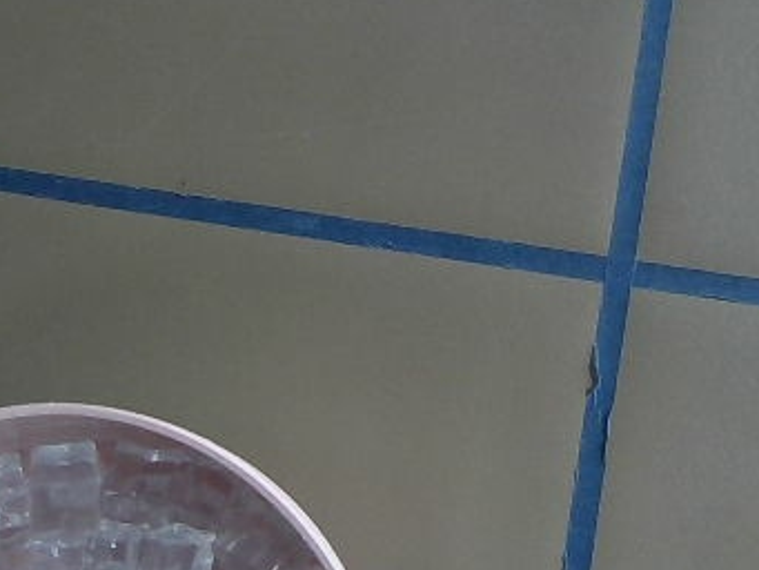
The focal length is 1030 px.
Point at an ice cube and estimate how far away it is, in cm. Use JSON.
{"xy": [63, 479], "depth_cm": 35.0}
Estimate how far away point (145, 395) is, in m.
0.403
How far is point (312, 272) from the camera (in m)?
0.401
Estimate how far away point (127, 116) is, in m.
0.415
